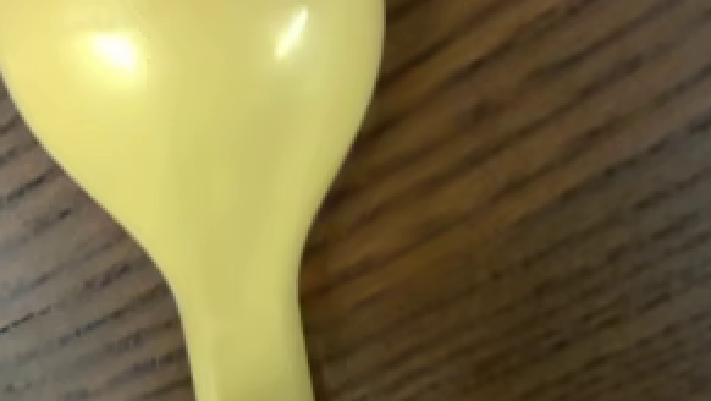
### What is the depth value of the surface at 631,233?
about 83 mm

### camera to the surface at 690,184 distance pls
about 82 mm

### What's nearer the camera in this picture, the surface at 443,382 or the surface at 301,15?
the surface at 301,15

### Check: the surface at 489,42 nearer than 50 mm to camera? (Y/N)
N

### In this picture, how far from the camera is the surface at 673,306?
about 86 mm

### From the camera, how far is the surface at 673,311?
about 86 mm

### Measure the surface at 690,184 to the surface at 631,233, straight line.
about 7 mm

